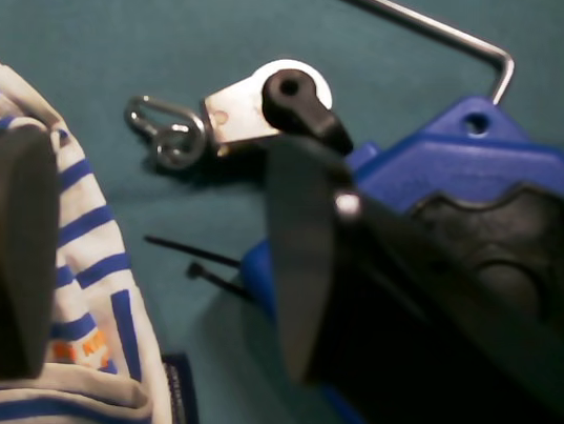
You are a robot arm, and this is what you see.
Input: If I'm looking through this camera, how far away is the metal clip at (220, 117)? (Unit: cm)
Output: Looks like 20.2 centimetres.
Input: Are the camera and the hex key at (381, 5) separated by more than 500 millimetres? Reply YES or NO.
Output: NO.
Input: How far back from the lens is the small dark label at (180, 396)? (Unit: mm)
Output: 200 millimetres from the camera.
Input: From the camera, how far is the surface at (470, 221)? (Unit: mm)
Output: Estimated at 165 millimetres.
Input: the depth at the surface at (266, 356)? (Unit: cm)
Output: Its depth is about 20.9 centimetres.
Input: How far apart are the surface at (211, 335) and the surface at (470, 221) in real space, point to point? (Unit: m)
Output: Close to 0.094 metres.
